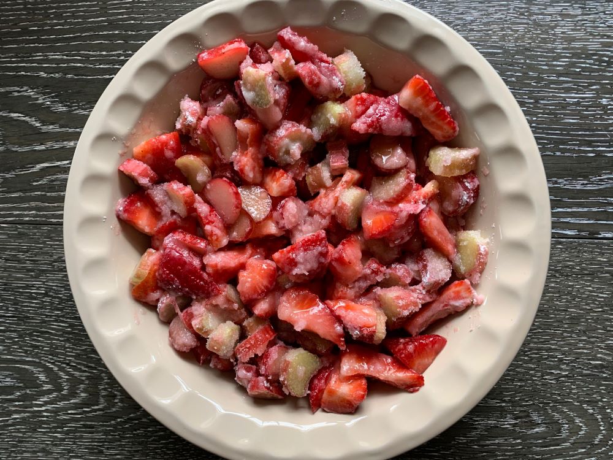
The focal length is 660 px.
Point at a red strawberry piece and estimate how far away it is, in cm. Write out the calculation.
Location: (379, 368)
Opposite edges: (342, 356), (423, 383)
Size in the image = sqrt((423 - 342)^2 + (383 - 356)^2) = 85 px
Real size: about 4.5 cm
Depth = focal length * real size / size in the image = 660 * 4.5 / 85 = 34.9 cm
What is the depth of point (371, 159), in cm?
35.8
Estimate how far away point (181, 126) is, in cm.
36.5
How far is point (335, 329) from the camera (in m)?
0.345
